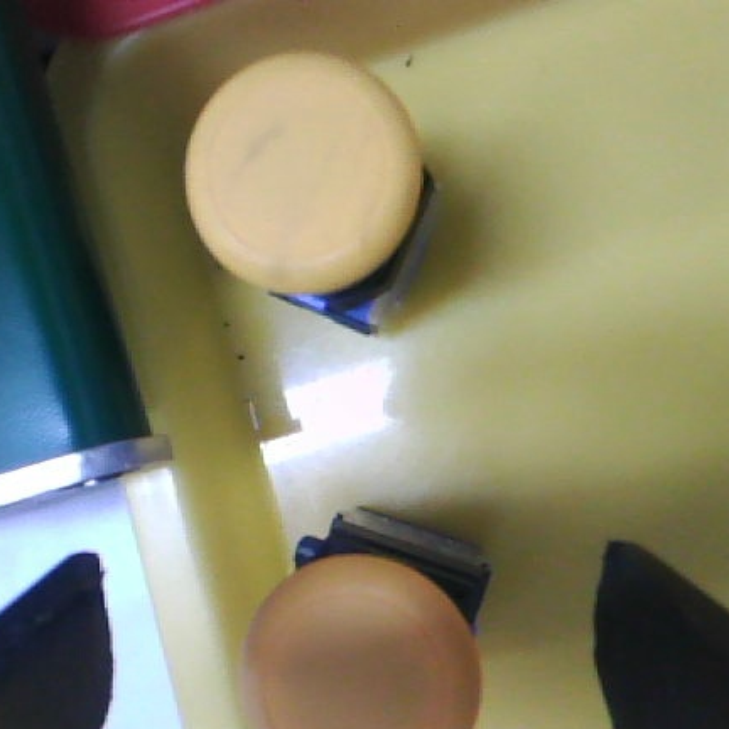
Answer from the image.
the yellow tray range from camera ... 8 in
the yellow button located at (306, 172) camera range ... 5 in
